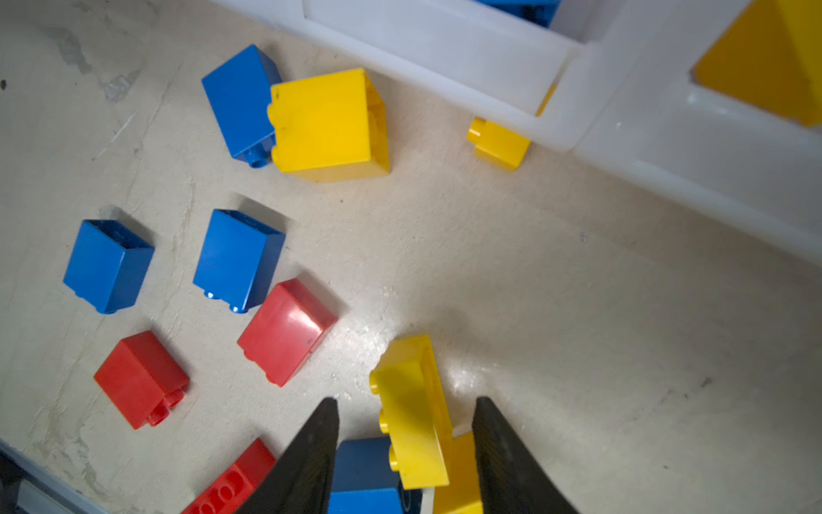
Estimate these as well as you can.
If the dark blue lego @ column 109, row 259 were pushed sideways toward the image's nearest edge, would it go left or right? Answer in JSON.
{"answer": "left"}
To tow the blue brick @ column 244, row 245 further from the centre of the photo, which side of it should the rope be tied to, right or left? Answer in JSON.
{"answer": "left"}
If the blue brick @ column 244, row 245 and the dark blue lego @ column 109, row 259 are sorted by x with reverse=False, which ends up last, the dark blue lego @ column 109, row 259 or the blue brick @ column 244, row 245? Answer in JSON.
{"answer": "the blue brick"}
